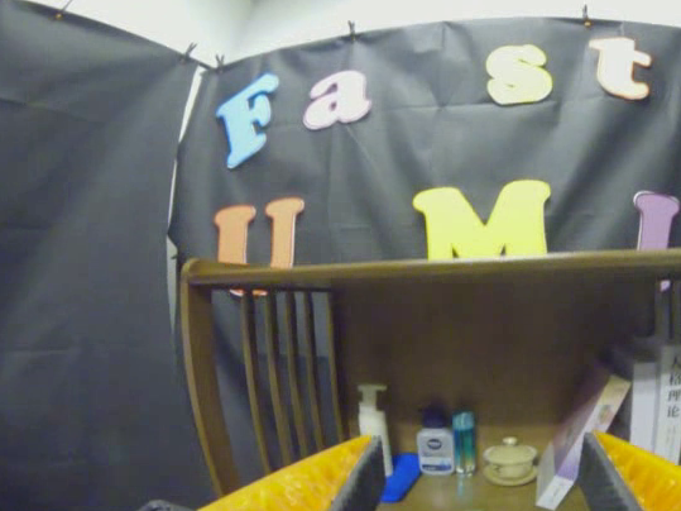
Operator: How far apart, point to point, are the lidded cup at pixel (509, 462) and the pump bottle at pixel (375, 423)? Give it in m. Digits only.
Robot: 0.22
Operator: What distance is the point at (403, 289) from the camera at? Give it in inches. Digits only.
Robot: 26
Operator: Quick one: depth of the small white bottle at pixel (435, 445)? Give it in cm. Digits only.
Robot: 58
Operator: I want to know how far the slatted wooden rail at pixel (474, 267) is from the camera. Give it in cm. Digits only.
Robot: 30
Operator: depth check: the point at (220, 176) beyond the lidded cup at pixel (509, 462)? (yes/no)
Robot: Yes.
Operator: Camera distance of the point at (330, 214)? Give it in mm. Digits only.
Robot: 1177
